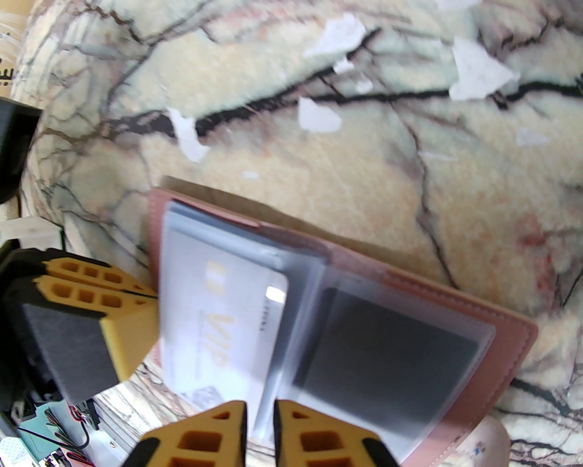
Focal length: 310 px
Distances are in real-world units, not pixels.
What's the straight distance from the point at column 306, row 396 over to the point at column 246, row 211? Round it. Say it as you would aloud.
Answer:
seven centimetres
Roughly how far is the point at column 409, row 129 from the point at column 353, row 305 in the actual scene? Round it. Say it as you would aloud.
Answer:
six centimetres
How far off is the point at column 246, row 211 from whoever took this picture? Round it. Say it as you would aloud.
Answer:
eleven centimetres
Give the depth of the point at column 193, row 357 relative to the camera. Round it. Say it as you would aloud.
Answer:
thirteen centimetres
